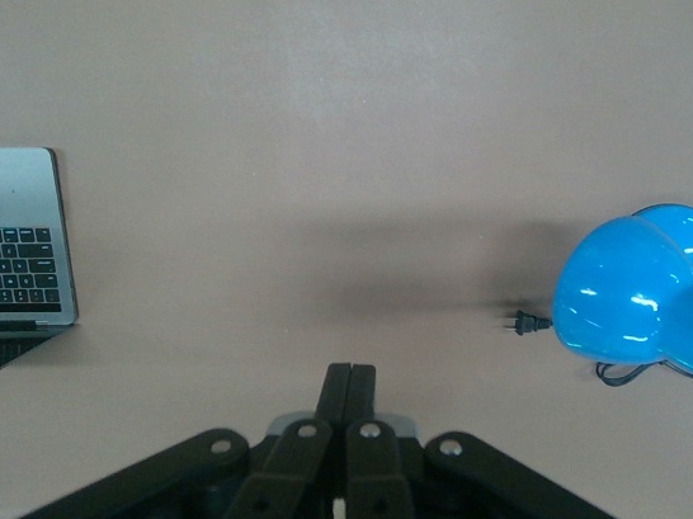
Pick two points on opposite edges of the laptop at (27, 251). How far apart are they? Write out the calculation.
Real size ≈ 22.9 cm
Edges: (27, 147), (27, 350)
Size in the image = 350 − 147 = 203 px
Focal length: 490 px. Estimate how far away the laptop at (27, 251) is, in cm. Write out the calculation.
Distance = focal length × real size ÷ size in the image = 490 × 22.9 ÷ 203 = 55.3 cm
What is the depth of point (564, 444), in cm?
61.2
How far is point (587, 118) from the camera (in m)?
0.54
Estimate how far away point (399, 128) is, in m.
0.54
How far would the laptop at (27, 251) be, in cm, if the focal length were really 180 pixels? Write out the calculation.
Distance = focal length × real size ÷ size in the image = 180 × 22.9 ÷ 203 = 20.3 cm
